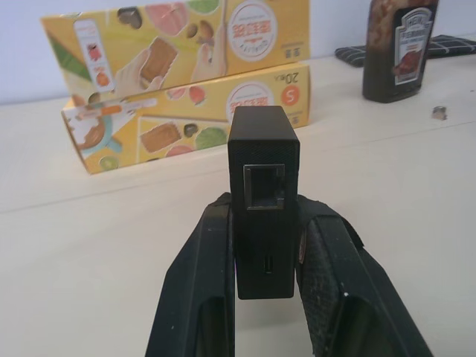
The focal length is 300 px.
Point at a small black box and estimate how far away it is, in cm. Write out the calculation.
Position in the image: (263, 143)
Endpoints: (232, 203), (297, 203)
Size in pixels = 297 - 232 = 65 px
Physical size ≈ 1.8 cm
Depth = focal length × physical size / size in pixels = 300 × 1.8 / 65 = 8.3 cm
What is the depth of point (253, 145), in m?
0.076
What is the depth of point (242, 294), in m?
0.091
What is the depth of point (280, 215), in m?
0.082
